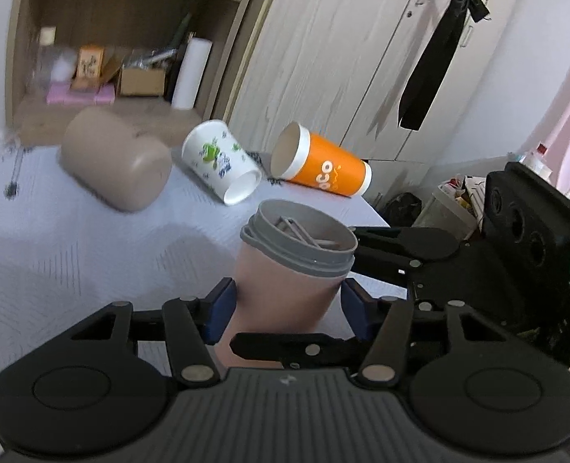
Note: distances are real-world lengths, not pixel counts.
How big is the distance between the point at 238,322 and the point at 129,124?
8.47 inches

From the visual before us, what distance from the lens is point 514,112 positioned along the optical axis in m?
1.00

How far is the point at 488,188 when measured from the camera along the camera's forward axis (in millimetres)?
162

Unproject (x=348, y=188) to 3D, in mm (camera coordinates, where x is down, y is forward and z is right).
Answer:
(-63, 443, 93)

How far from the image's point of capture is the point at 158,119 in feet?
2.03

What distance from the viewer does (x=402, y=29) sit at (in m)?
0.67

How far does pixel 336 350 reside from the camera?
136mm

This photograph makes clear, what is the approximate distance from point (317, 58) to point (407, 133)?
584 millimetres

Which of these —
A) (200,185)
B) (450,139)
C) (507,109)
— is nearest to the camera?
(200,185)

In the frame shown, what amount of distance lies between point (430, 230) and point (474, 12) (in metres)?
0.82

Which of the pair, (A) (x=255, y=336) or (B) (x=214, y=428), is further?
(A) (x=255, y=336)

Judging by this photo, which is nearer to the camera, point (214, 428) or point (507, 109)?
point (214, 428)

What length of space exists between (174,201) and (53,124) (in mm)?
425

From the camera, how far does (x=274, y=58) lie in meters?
0.59

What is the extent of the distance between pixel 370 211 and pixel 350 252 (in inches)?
13.46

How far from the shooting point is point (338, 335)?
10.50 inches

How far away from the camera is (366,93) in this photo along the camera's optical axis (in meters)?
0.79

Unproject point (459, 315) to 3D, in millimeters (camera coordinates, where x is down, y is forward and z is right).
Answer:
(28, 87, 57)

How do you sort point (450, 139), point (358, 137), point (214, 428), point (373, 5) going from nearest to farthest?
point (214, 428) < point (373, 5) < point (358, 137) < point (450, 139)

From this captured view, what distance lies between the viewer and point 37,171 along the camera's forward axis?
0.831ft

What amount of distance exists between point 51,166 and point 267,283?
0.982 ft

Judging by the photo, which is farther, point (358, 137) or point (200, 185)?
point (358, 137)

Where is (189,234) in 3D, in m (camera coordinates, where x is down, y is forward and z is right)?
(0.003, 0.290, -0.092)
